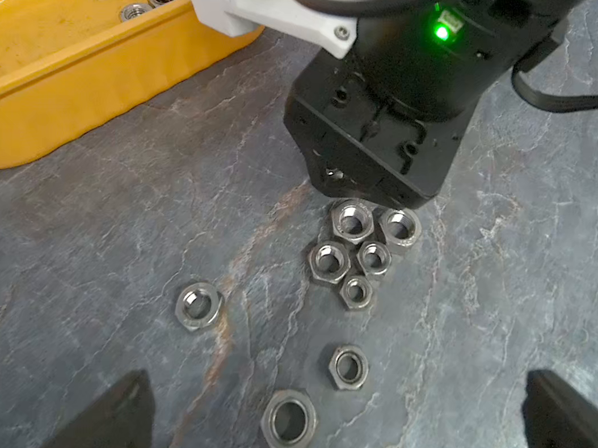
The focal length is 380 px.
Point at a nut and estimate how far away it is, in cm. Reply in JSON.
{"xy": [289, 421], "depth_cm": 17.9}
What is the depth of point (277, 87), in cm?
27.8
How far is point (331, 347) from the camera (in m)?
0.197
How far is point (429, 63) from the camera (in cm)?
12.5
